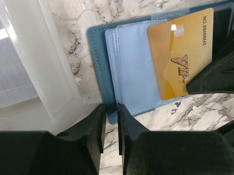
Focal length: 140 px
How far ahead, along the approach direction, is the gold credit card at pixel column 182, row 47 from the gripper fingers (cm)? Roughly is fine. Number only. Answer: 3
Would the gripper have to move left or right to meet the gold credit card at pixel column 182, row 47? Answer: right
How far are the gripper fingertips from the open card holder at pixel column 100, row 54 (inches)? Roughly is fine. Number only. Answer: 2
